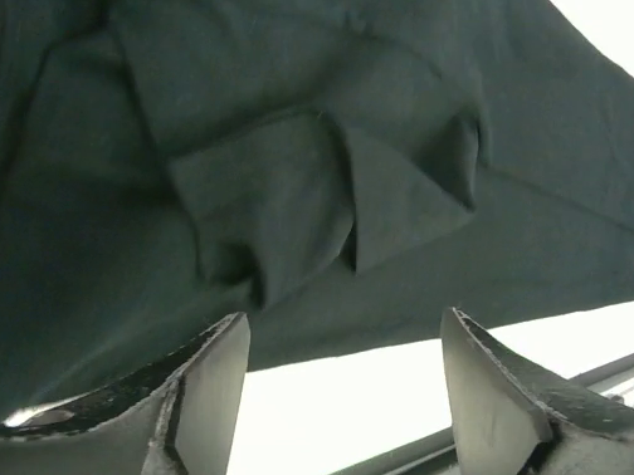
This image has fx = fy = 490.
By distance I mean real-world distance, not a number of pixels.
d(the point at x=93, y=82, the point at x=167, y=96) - 2.5cm
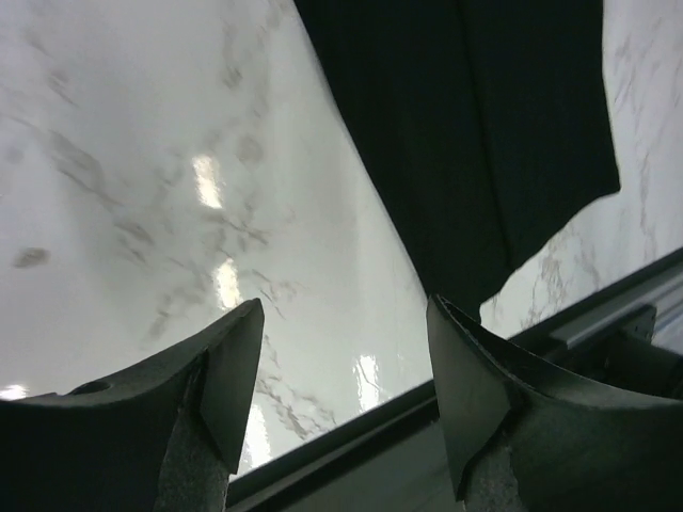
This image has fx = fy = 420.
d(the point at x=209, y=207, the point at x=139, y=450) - 13.3cm
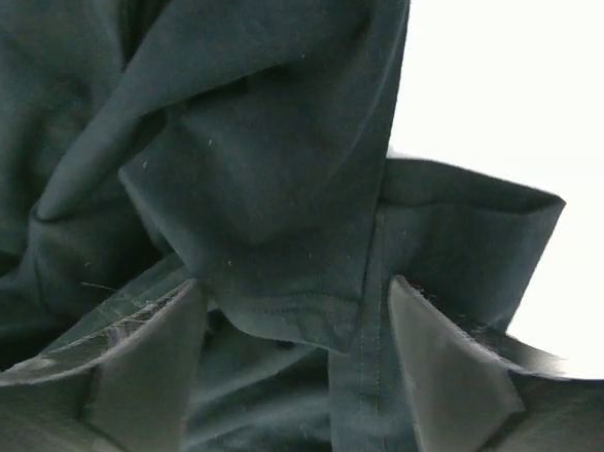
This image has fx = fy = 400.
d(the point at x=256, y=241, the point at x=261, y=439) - 12.5cm
